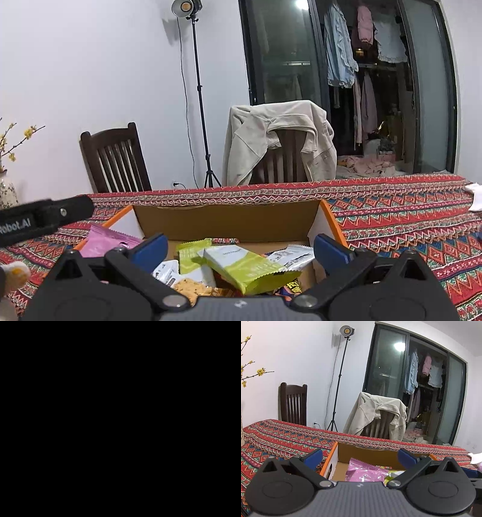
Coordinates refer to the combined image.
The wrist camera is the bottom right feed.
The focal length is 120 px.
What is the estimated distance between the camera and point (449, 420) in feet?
6.99

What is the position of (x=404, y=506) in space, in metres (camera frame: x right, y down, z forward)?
(0.020, 0.040, 0.040)

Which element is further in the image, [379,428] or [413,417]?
[413,417]

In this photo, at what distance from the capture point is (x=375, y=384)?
1.98m

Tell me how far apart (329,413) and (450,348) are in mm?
2861

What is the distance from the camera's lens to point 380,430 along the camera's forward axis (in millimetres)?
1208

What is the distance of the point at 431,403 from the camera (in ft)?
11.73

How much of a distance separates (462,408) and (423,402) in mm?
1524

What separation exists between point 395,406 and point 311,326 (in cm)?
115.7

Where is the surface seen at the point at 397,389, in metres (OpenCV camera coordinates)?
(0.633, -0.523, 1.990)

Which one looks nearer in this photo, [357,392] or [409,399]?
[357,392]

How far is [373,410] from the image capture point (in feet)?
3.76

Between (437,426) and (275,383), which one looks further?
(437,426)

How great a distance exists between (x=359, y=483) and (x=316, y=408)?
4.850ft

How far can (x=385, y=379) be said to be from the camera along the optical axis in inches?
77.60

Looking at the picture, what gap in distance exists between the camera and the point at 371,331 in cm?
162.5

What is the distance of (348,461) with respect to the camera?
36.3 centimetres
